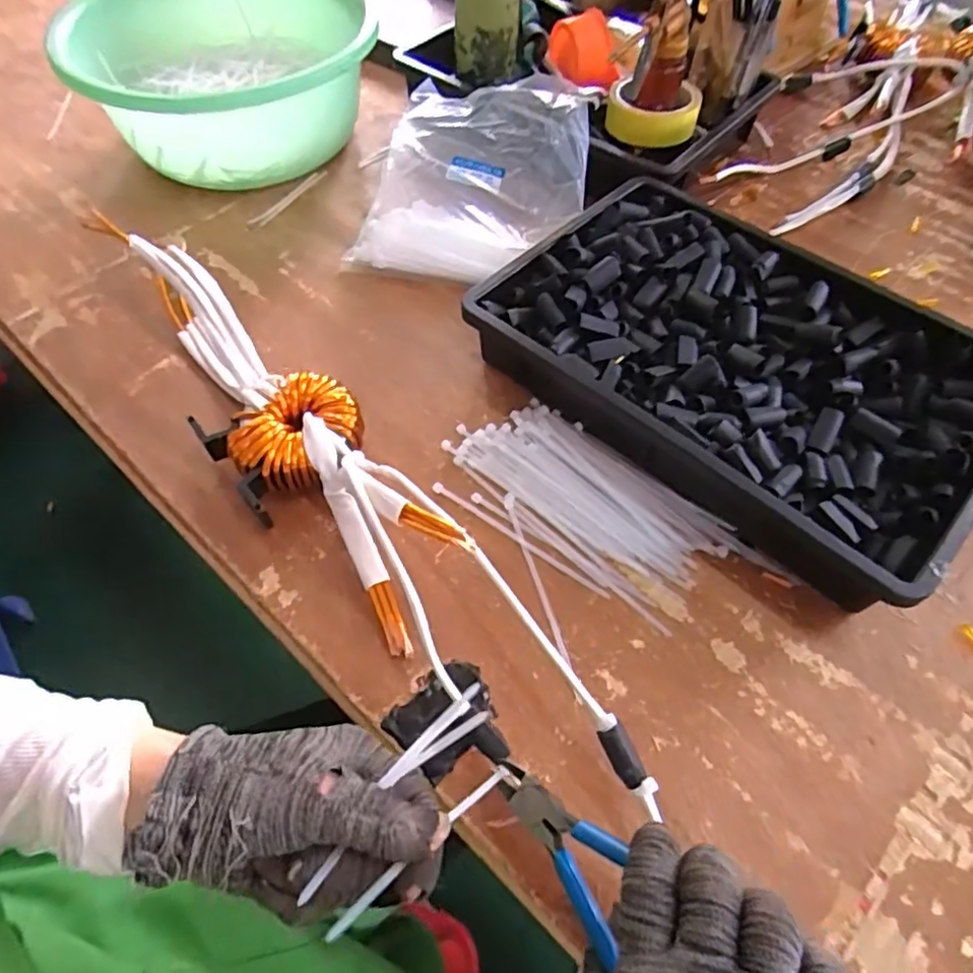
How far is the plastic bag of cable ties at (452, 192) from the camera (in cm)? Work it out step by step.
Endpoints: (344, 260), (590, 92)
True size ≈ 29.1 cm
Size in pixels = sqrt((590 - 344)^2 + (260 - 92)^2) = 298 px
Focal length ≈ 640 px
Distance from the camera = focal length * true size / size in pixels = 640 * 29.1 / 298 = 62.5 cm
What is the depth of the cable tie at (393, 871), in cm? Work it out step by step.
Endpoints: (325, 941), (503, 768)
True size ≈ 11.4 cm
Size in pixels = sqrt((503 - 325)^2 + (941 - 768)^2) = 248 px
Distance from the camera = focal length * true size / size in pixels = 640 * 11.4 / 248 = 29.4 cm
